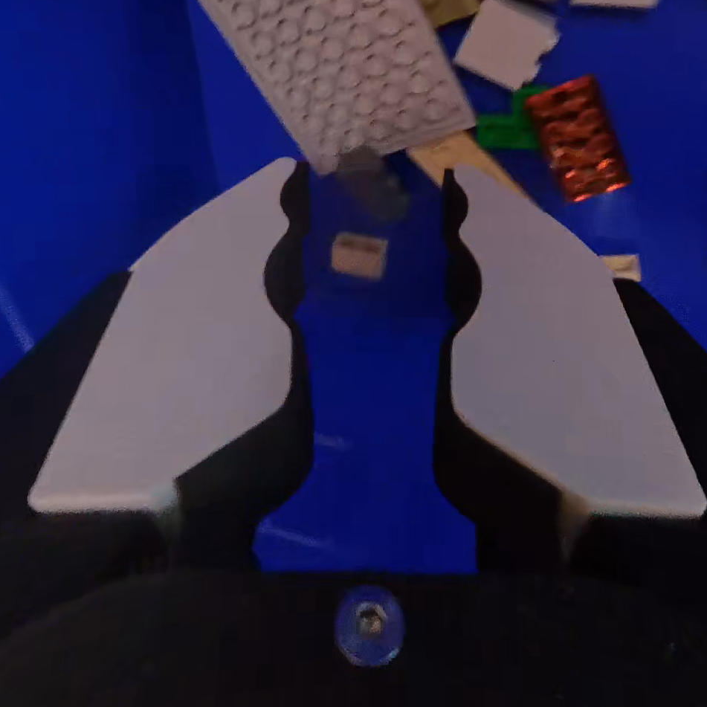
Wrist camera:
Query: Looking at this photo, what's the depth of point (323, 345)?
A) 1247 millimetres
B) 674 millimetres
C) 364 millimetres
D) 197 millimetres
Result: D)
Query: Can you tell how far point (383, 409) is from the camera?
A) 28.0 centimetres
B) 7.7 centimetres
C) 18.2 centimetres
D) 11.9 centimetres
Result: C)
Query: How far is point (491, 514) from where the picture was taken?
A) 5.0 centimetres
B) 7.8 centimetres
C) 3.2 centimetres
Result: B)
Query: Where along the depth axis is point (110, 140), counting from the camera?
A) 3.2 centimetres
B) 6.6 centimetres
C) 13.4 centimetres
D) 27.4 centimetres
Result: C)
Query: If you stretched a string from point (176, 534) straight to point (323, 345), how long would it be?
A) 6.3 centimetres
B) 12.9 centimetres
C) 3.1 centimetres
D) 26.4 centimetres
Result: B)
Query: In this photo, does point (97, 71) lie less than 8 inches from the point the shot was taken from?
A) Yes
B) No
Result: A)
